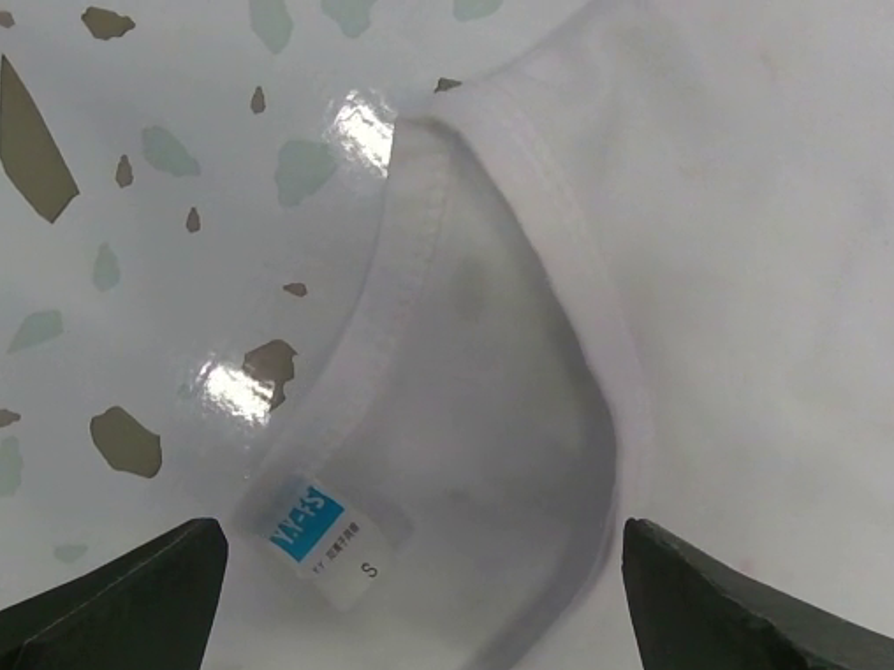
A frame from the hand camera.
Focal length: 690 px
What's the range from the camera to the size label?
Roughly 16.8 cm.
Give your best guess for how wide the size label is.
Roughly 2.7 cm.
